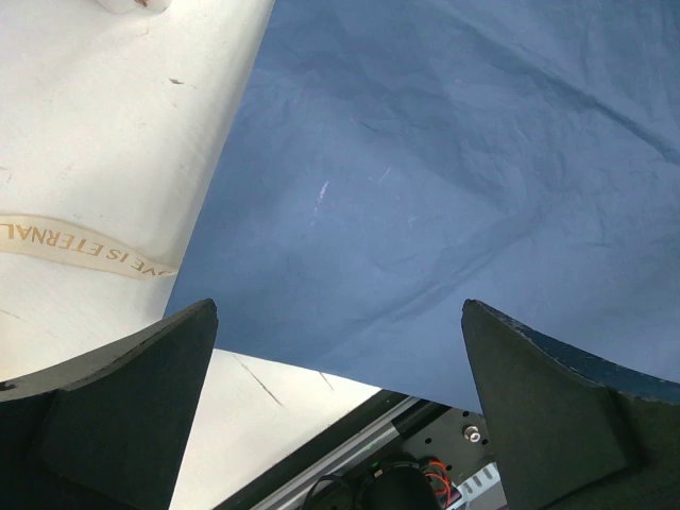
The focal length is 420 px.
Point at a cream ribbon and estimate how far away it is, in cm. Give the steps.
Location: (34, 236)
Edges: (83, 267), (91, 230)
Span in the image = √((91 - 83)² + (267 - 230)²) = 38 px
Actual span ≈ 2.4 cm
Distance = focal length · actual span / span in the image = 420 · 2.4 / 38 = 26.5 cm
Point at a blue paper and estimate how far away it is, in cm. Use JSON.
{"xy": [428, 154], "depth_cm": 29.1}
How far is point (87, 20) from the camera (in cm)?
22.9
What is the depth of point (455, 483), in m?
0.386
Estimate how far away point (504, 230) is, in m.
0.322
